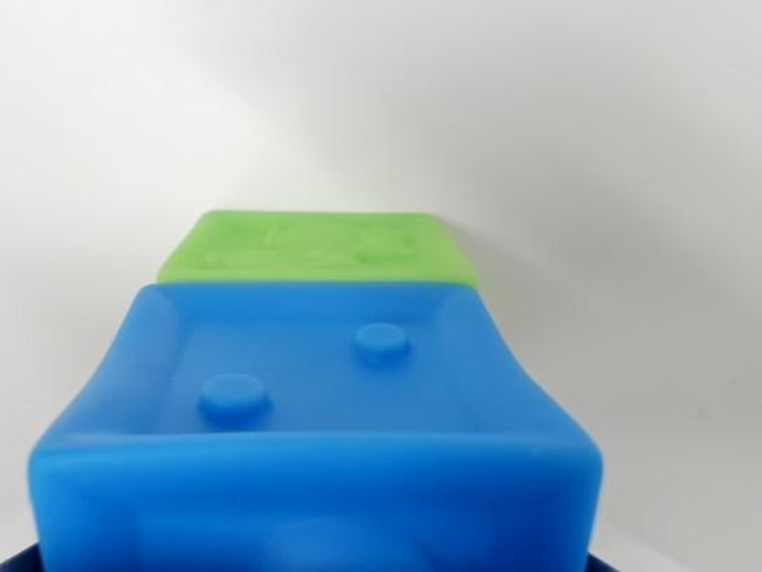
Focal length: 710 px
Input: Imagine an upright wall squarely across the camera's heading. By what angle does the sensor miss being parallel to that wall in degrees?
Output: About 73°
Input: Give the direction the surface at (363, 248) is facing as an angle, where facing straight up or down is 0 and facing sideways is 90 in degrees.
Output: About 89°
